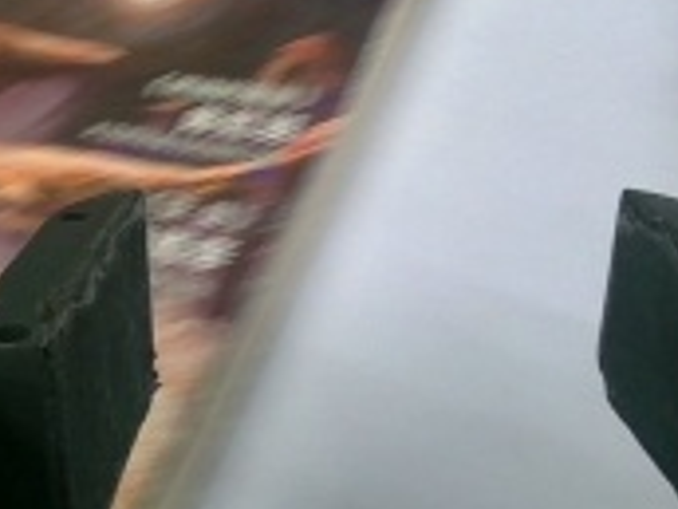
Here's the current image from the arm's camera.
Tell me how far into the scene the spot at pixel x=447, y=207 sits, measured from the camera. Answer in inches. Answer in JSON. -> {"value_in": 7.0}
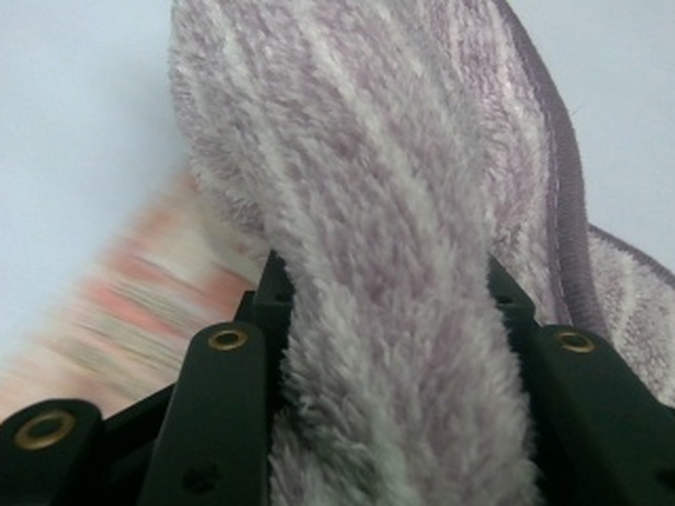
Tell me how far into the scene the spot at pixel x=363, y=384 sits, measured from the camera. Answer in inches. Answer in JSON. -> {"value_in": 2.6}
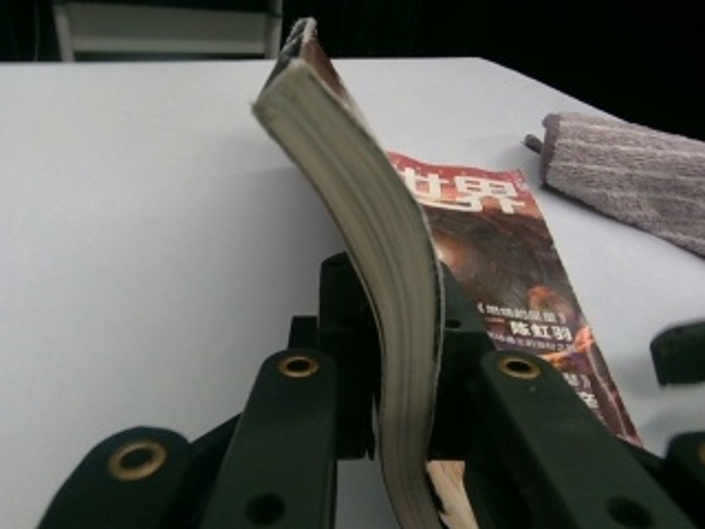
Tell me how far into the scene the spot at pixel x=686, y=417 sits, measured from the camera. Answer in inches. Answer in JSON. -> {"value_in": 7.7}
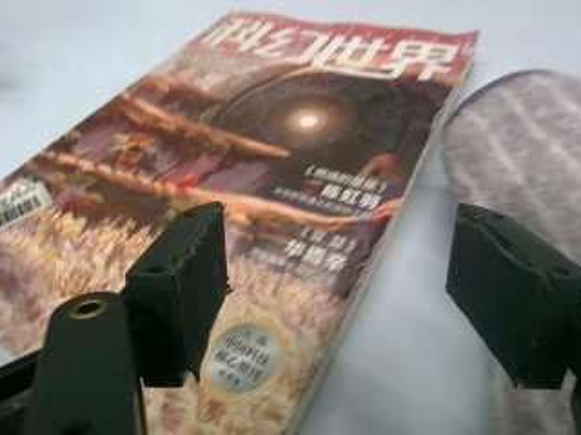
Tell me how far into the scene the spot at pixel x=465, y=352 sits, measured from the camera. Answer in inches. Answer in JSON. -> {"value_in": 5.3}
